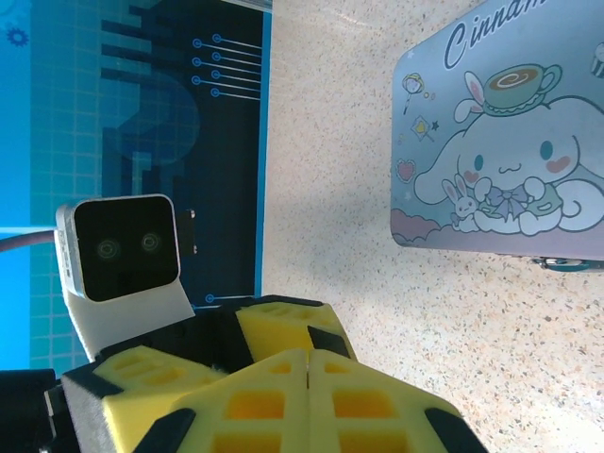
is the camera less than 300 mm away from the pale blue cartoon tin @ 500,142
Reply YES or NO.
YES
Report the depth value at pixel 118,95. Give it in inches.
approx. 27.1 in
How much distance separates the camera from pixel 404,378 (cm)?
approx. 34.9 cm
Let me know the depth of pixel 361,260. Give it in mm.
approx. 418 mm
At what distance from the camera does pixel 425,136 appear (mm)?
approx. 225 mm
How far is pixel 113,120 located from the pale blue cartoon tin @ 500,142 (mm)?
approx. 701 mm
